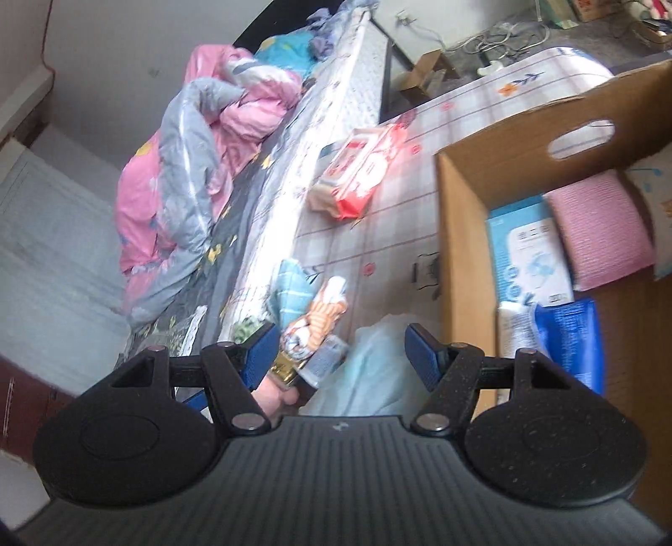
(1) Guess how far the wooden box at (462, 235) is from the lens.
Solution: 23.8 centimeters or so.
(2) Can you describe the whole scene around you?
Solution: I'm looking at a cluttered room from an angle, with my two black gripper fingers at the bottom of the view. On the right is an open cardboard box holding several packages, beside a pale checked cloth with a red and white packet and some small items on it. Further off there is a rumpled pink and grey quilt, and white cables lie on the floor.
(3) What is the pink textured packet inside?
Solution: The open cardboard box
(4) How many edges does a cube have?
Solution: Twelve
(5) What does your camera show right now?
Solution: It shows a tilted view of a messy room, with my black gripper in front of a bed, a cloth-covered surface and an open cardboard box.
